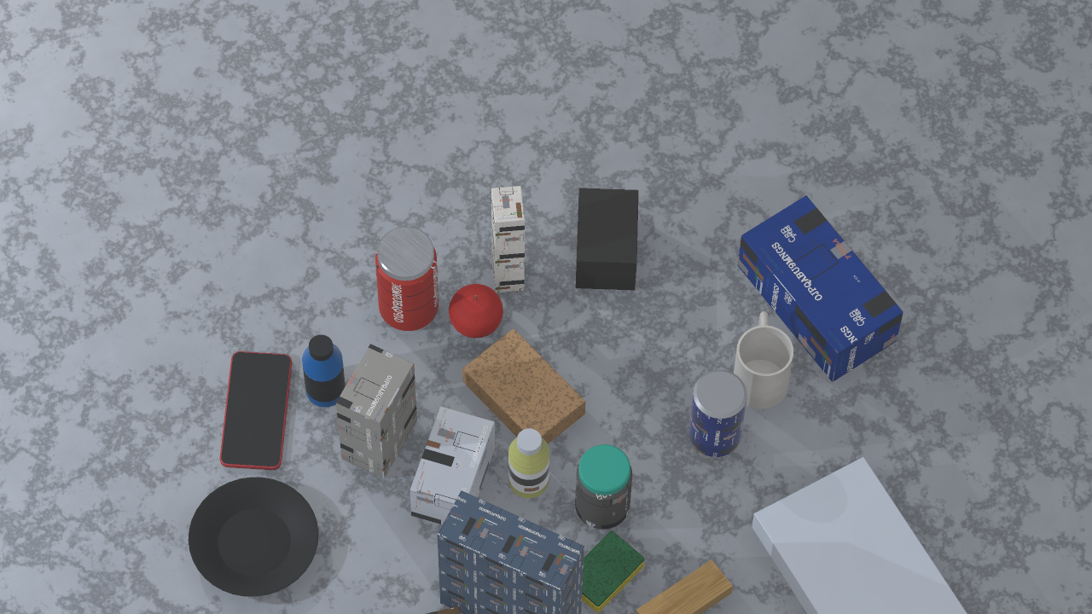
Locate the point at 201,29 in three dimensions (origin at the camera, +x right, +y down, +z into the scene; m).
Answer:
(-0.458, -0.369, 4.591)

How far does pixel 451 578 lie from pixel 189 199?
67.5 centimetres

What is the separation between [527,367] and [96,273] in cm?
57.4

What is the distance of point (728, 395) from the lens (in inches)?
166.01

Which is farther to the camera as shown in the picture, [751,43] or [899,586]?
[751,43]

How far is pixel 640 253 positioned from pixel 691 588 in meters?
0.479

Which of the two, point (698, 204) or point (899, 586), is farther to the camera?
point (698, 204)

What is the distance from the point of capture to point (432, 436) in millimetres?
4235

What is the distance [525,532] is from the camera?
4.030 m

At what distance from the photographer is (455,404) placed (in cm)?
434.2

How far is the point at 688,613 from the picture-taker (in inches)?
165.02

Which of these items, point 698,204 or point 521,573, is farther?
point 698,204

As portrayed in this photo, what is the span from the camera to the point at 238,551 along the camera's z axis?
424.4 cm

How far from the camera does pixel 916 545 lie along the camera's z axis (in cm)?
421.4

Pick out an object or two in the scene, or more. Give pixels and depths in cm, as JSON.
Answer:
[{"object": "can", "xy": [717, 413], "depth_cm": 420.5}, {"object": "box", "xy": [819, 288], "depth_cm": 432.8}]

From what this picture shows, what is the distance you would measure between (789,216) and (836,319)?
156 millimetres

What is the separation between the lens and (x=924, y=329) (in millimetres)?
4397

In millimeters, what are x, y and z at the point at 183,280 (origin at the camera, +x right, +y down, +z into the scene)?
(-464, -34, 4419)
